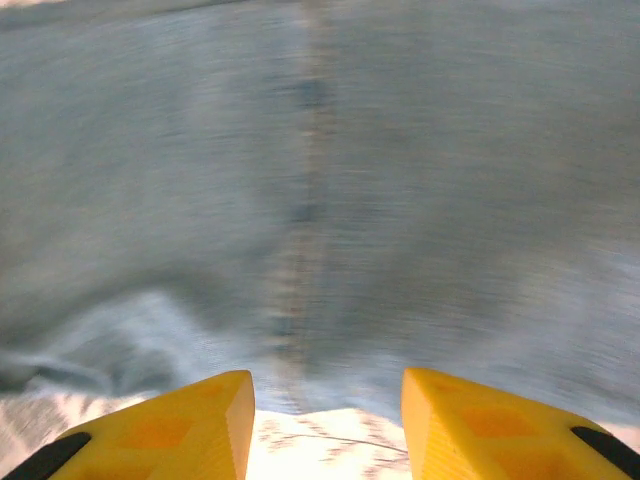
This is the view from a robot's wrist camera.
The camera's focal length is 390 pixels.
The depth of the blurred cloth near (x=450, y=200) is nineteen centimetres.
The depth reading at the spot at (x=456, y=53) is eighteen centimetres.
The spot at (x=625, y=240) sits sixteen centimetres from the camera.
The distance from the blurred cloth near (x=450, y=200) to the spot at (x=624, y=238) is seven centimetres.
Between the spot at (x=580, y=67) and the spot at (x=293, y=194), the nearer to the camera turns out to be the spot at (x=580, y=67).
